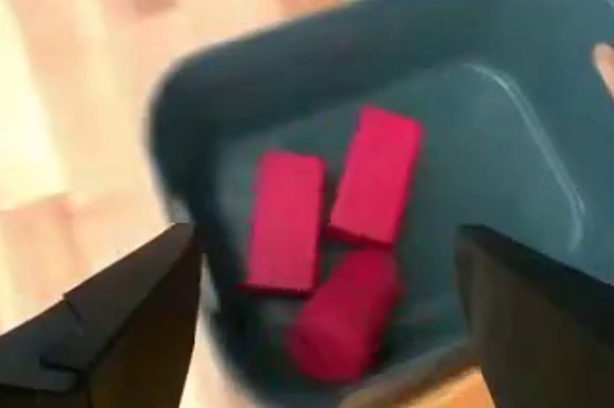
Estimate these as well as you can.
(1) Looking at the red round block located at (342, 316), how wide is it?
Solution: Approx. 3.3cm
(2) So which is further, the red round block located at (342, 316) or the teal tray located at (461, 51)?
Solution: The teal tray
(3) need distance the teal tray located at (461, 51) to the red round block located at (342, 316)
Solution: Approx. 16.0cm
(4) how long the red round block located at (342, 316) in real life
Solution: Approx. 6.1cm
